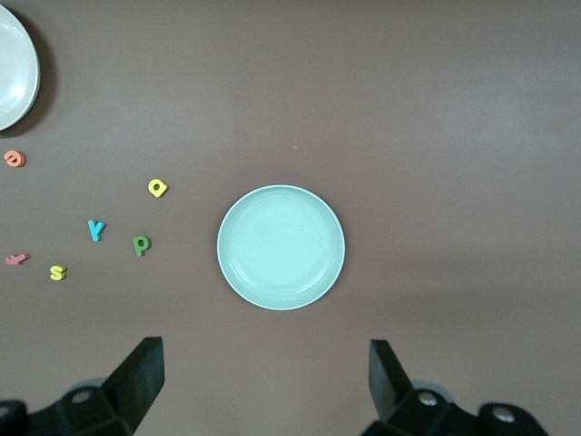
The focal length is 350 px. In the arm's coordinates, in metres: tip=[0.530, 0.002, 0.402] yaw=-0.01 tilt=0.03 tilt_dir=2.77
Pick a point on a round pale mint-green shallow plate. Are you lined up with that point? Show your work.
Round pale mint-green shallow plate: pixel (281, 240)
Spot straight below the gripper: (291, 230)
Offset right in the picture ≈ -0.016 m
Offset up in the picture ≈ -0.015 m
Picture right, in the arm's axes = (cos(yaw), sin(yaw)) = (cos(-0.01), sin(-0.01)) = (1.000, -0.010)
Picture up, in the arm's axes = (-sin(yaw), cos(yaw)) = (0.010, 1.000)
Move = offset right × picture right + offset up × picture up = -0.016 × (1.000, -0.010) + (-0.015) × (0.010, 1.000) = (-0.016, -0.015) m
Goal = tip + move = (0.530, 0.002) + (-0.016, -0.015) = (0.514, -0.013) m
Length of the move = √((-0.016)² + (-0.015)²) = 0.022 m
Lined up (within 0.02 m)? 0.022 ≥ 0.02, so no
